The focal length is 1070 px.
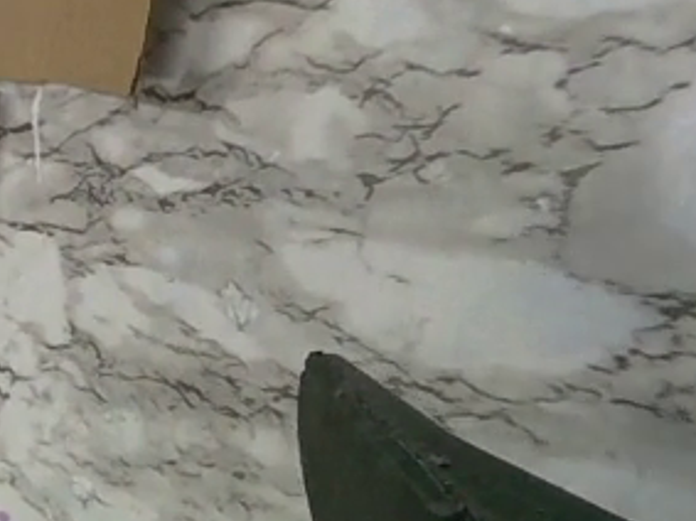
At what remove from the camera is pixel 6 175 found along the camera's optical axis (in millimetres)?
286

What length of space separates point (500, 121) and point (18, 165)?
13.4 cm

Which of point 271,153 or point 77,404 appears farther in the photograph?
point 77,404

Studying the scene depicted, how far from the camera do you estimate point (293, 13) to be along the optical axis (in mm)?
242

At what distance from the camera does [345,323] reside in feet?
0.773

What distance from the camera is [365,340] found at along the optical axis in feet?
0.767

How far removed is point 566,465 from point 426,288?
43 millimetres

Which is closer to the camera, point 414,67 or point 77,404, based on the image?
point 414,67

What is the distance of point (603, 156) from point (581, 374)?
4.1 cm

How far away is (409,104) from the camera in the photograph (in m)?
0.229

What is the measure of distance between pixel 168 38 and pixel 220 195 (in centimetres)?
4.3

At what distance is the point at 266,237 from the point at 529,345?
6.3cm

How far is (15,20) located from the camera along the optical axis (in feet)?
0.925

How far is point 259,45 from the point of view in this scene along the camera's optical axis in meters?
0.247

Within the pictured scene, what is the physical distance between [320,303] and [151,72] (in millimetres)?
75

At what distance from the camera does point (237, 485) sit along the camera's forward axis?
24.8 centimetres

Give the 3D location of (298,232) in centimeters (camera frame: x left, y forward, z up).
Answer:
(1.2, 24.1, 0.6)

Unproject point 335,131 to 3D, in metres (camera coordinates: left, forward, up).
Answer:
(0.004, 0.237, 0.028)

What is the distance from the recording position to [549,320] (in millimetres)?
216

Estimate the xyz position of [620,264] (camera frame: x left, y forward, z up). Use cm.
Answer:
(-4.8, 21.0, -0.1)
